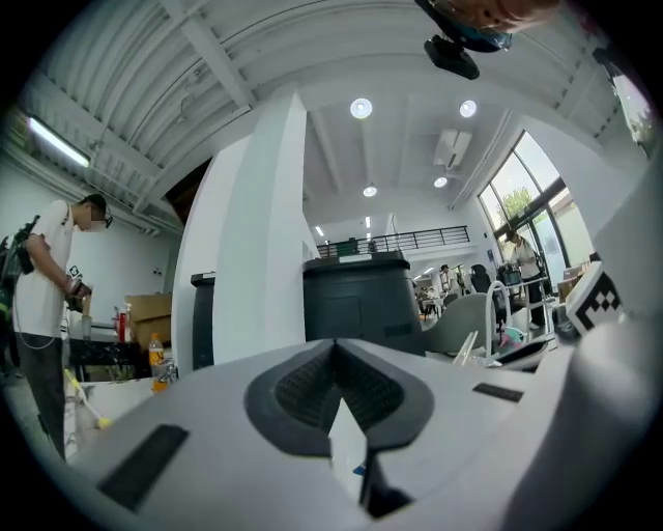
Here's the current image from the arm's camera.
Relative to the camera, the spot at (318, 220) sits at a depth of six hundred thirty-seven centimetres.
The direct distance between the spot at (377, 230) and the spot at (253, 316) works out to six hundred twenty-nine centimetres.
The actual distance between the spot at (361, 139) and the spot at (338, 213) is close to two hundred eighty-eight centimetres.
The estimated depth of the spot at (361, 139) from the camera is four hundred six centimetres.
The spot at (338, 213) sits six hundred twenty-two centimetres from the camera.
